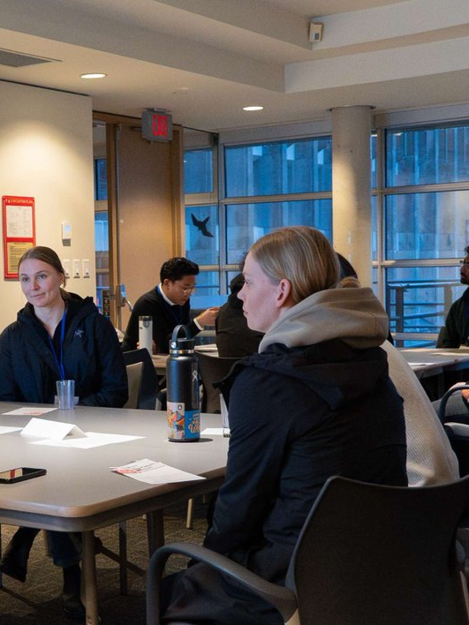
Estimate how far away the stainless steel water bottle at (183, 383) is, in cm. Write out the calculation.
Opposite edges: (183, 326), (183, 442)
Real span ≈ 36.0 cm
Apparent span = 442 - 326 = 116 px
Focal length ≈ 1010 px
Distance = focal length × real span / apparent span = 1010 × 36.0 / 116 = 313.4 cm
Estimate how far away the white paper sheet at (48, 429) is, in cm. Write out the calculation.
Opposite edges: (20, 432), (84, 433)
Real span ≈ 20.9 cm
Apparent span = √((84 - 20)² + (433 - 432)²) = 64 px
Distance = focal length × real span / apparent span = 1010 × 20.9 / 64 = 329.8 cm
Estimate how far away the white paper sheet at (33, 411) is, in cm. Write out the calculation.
Opposite edges: (6, 412), (52, 411)
Real span ≈ 18.3 cm
Apparent span = √((52 - 6)² + (412 - 411)²) = 46 px
Distance = focal length × real span / apparent span = 1010 × 18.3 / 46 = 401.8 cm
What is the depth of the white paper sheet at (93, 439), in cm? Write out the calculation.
Opposite edges: (31, 441), (141, 437)
Real span ≈ 34.5 cm
Apparent span = √((141 - 31)² + (441 - 437)²) = 110 px
Distance = focal length × real span / apparent span = 1010 × 34.5 / 110 = 316.8 cm
